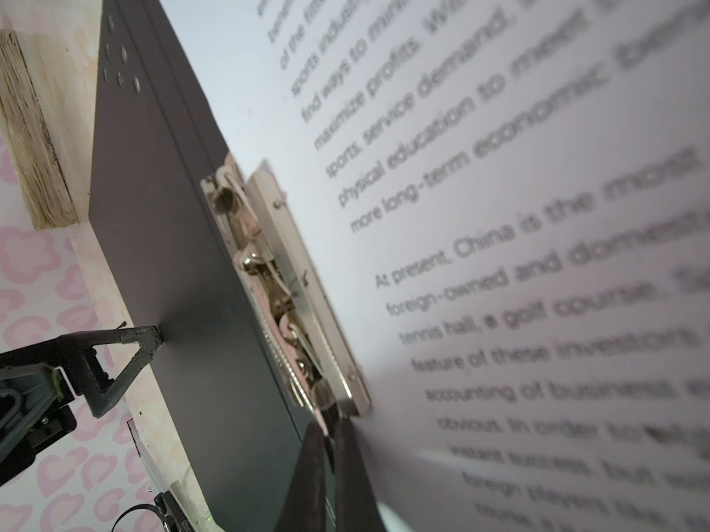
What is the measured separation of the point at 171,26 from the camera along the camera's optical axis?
0.307ft

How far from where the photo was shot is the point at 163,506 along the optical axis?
1.428ft

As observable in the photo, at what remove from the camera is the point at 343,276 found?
74 mm

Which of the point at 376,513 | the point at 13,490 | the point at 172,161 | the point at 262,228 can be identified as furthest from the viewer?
the point at 13,490

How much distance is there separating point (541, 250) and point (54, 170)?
1.566 feet

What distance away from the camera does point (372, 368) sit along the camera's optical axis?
3.04 inches

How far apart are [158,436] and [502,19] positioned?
513 mm

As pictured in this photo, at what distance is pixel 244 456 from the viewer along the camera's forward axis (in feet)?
0.584

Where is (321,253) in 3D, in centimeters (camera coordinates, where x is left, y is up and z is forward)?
(0.9, 0.3, 7.6)

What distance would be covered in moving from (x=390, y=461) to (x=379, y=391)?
0.071 feet

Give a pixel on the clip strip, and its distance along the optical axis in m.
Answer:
(289, 295), 0.088 m

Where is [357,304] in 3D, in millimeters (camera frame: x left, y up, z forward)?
(0, -9, 74)

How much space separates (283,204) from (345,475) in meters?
0.065

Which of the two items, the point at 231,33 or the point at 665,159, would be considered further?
the point at 231,33

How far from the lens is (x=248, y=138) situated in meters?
0.080

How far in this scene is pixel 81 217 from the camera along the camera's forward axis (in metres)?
0.341

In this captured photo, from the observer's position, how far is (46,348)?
206 millimetres
